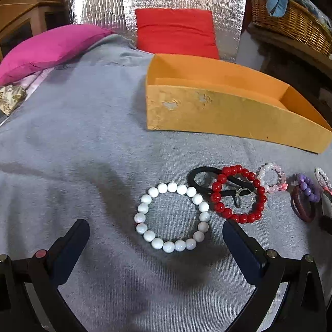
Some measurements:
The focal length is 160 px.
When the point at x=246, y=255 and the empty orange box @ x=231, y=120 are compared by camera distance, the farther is the empty orange box @ x=231, y=120.
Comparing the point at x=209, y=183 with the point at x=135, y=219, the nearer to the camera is the point at x=135, y=219.
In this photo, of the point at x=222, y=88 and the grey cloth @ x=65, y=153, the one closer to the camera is the grey cloth @ x=65, y=153.
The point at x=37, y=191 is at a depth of 13 cm.
